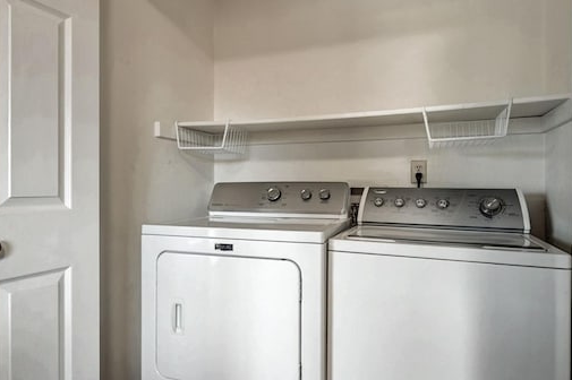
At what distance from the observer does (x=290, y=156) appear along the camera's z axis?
2.08 meters

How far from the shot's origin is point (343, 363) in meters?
1.20

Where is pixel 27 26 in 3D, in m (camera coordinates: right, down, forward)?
(-0.80, -0.51, 1.10)

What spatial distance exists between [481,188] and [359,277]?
836 mm

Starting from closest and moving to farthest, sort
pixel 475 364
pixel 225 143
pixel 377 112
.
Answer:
pixel 475 364 < pixel 377 112 < pixel 225 143

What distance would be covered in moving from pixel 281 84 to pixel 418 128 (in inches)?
34.3

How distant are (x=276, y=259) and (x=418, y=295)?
0.50m

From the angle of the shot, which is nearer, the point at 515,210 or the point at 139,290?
the point at 515,210

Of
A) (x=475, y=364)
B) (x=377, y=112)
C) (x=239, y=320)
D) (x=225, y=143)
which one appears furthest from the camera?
(x=225, y=143)

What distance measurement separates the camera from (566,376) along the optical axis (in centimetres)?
95

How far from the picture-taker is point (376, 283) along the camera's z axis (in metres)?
1.16

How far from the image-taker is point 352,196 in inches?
75.3

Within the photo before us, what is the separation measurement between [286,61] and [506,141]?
1.32m

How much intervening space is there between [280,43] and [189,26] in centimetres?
54

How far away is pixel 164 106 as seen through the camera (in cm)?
185

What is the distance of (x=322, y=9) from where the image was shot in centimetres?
202

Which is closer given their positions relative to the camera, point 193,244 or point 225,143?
point 193,244

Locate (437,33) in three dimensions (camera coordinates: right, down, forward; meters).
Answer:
(0.80, -0.83, 1.75)

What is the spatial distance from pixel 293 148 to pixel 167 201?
0.79 m

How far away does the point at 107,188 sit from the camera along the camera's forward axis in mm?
1504

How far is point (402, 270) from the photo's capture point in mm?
1125

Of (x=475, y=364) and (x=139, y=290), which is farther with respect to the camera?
(x=139, y=290)

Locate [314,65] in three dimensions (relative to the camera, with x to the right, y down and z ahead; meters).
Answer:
(0.17, -0.75, 2.03)
